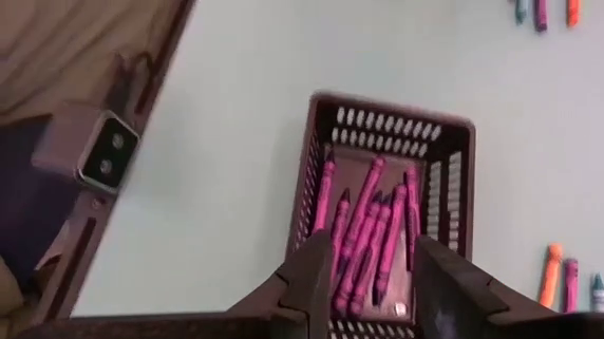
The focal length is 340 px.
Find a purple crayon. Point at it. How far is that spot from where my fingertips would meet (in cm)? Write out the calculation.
Where the fingertips would meet: pixel (376, 252), depth ≈ 10.9 cm
Purple crayon: pixel (381, 281), depth ≈ 24.3 cm
Ahead = object depth − fingertip depth = 24.3 − 10.9 = 13.4 cm
Right of the fingertips ≈ 1.7 cm
Down from the fingertips ≈ 4.3 cm
Total distance = √(ahead² + right² + down²) = √(13.4² + 1.7² + 4.3²) = 14.2 cm
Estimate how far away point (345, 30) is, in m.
0.291
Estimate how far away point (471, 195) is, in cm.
22.0
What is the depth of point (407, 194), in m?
0.261
